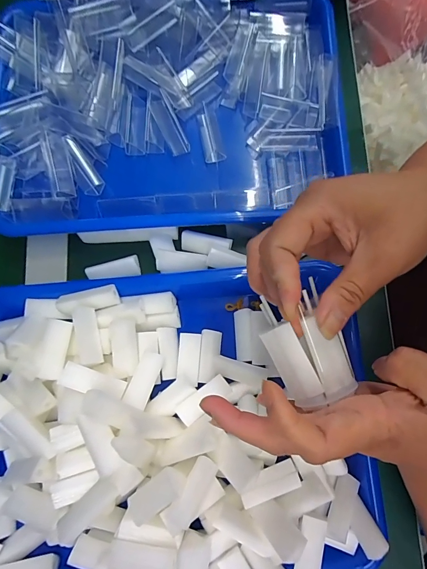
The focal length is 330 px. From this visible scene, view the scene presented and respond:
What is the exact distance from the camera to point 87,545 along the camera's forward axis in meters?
0.24

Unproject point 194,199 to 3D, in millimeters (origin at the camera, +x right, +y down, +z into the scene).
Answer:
(-16, -79, 340)

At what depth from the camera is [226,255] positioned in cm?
29.9

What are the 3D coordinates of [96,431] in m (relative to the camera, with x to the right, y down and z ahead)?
(-0.081, 0.105, 0.233)

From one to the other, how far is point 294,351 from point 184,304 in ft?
0.49

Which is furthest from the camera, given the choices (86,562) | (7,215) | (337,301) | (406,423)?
(7,215)

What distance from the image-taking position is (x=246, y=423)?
6.47 inches

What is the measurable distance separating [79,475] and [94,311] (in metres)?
0.12

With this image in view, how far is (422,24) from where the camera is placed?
0.74 meters

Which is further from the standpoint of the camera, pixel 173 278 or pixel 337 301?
pixel 173 278

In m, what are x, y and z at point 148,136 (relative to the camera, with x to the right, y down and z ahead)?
(-0.060, -0.141, 0.358)

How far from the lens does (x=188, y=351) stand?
28.5 cm

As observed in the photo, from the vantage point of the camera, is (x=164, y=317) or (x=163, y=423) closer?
(x=163, y=423)

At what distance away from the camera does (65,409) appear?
9.84 inches

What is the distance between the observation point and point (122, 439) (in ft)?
0.72

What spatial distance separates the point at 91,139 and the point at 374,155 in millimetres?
742

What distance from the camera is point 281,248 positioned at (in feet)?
0.58

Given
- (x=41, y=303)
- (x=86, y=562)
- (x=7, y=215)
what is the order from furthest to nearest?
(x=7, y=215), (x=41, y=303), (x=86, y=562)

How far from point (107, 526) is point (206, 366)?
0.464ft

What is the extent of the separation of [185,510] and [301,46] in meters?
0.42

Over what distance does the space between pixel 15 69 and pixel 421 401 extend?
17.69 inches

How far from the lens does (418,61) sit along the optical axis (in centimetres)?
84.3

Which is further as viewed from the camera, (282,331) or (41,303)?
(41,303)
